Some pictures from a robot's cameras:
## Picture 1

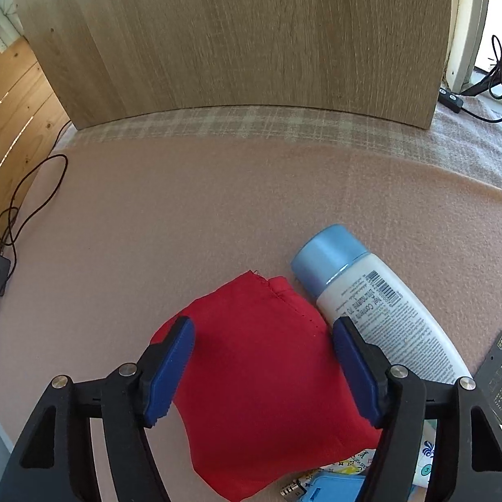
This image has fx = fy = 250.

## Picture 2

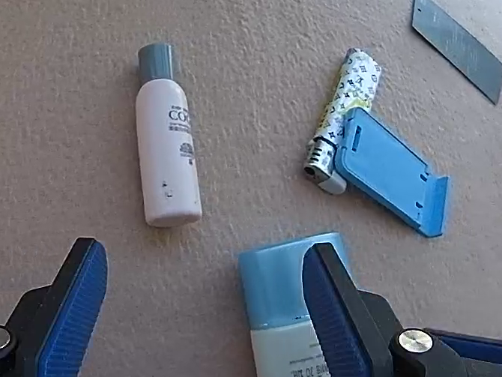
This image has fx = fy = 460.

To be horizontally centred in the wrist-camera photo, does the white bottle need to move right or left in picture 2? right
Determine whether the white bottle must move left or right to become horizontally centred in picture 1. left
